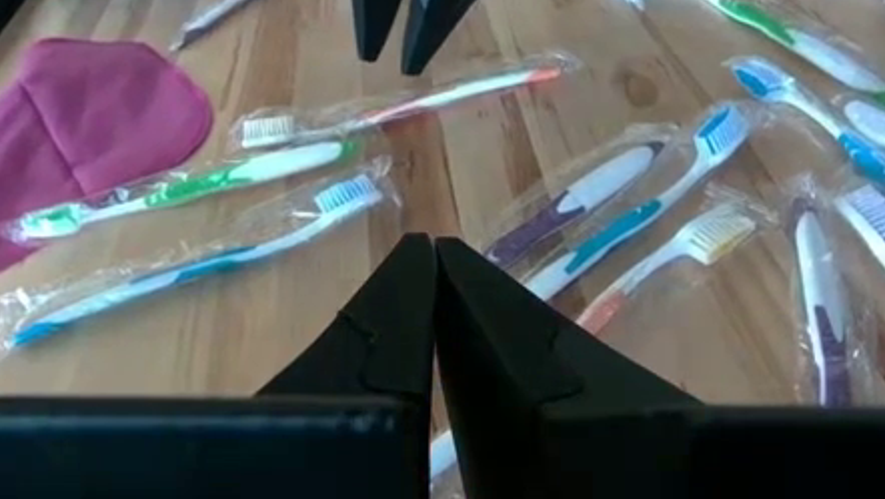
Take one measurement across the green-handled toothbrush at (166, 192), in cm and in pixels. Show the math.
Physical size: about 20.0 cm
Opposite edges: (12, 233), (358, 142)
Size in pixels = sqrt((358 - 12)^2 + (233 - 142)^2) = 358 px
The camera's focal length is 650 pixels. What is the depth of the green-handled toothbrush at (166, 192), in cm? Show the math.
Depth = focal length * physical size / size in pixels = 650 * 20.0 / 358 = 36.3 cm
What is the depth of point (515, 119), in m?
0.355
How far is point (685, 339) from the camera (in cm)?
24.2
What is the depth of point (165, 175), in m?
0.373
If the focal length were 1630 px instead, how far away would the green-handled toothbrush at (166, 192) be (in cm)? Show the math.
Depth = focal length * physical size / size in pixels = 1630 * 20.0 / 358 = 91.1 cm
